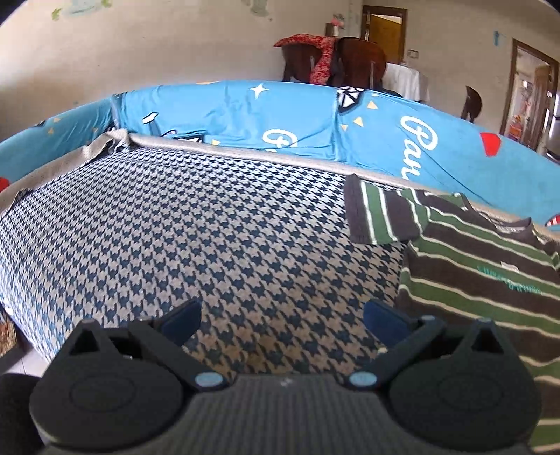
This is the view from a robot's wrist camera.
The range from the camera to the surface at (138, 291) is 25 cm.
The houndstooth-covered bed near (210, 238) is at a depth of 34 cm.
The camera sees the striped T-shirt near (480, 265) at a depth of 30 cm.
The surface at (181, 51) is farther from the camera than the surface at (302, 231) by 73 cm.
Seen from the camera, of the surface at (109, 301) and the surface at (257, 182) the further one is the surface at (257, 182).
In the depth comparison of the surface at (296, 70) and the surface at (191, 59), the closer one is the surface at (191, 59).
